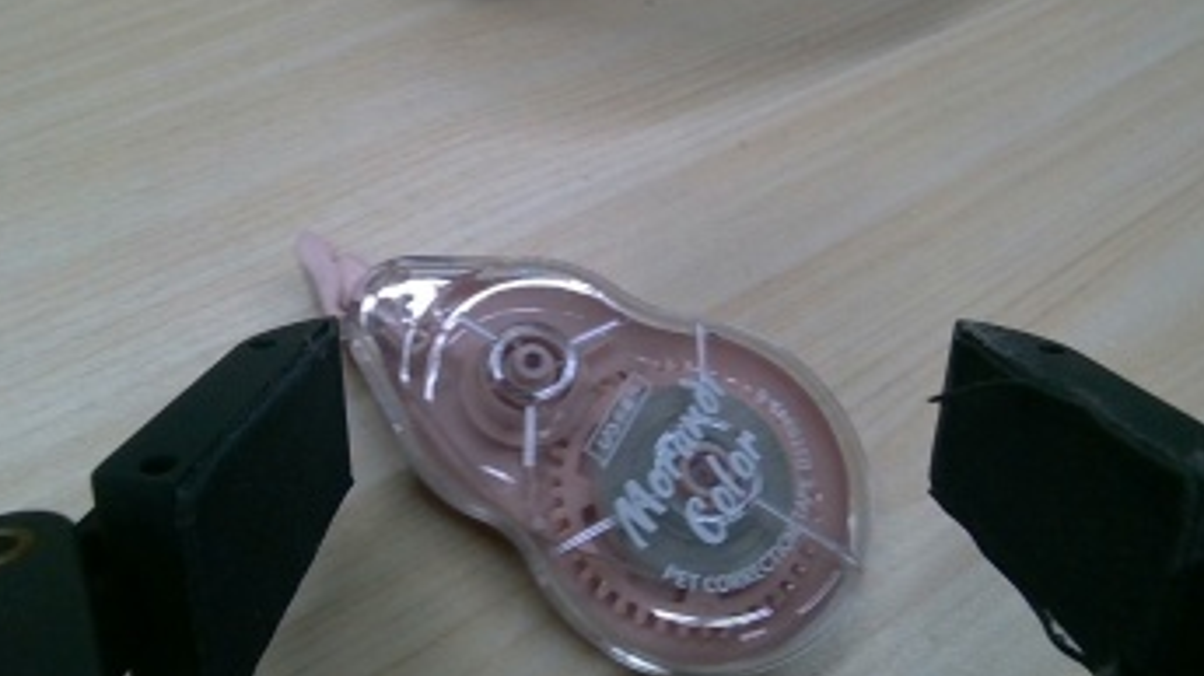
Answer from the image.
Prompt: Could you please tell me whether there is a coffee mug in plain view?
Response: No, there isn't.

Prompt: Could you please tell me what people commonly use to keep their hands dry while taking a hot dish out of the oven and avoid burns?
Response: Oven mitts.

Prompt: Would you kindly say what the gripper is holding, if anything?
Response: Nothing; its jaws are open.

Prompt: Can you estimate how long the correction tape dispenser at (621, 471) is? Use inches. Tell me briefly.
Response: Approximately 3.1in.

Prompt: Edge to edge, how wide is the correction tape dispenser at (621, 471)? Use inches. Tell me briefly.
Response: Best guess: 1.7in.

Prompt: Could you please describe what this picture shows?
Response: A pinkish correction tape dispenser with a clear case lies on a light wood-grain surface between two open dark gripper jaws.

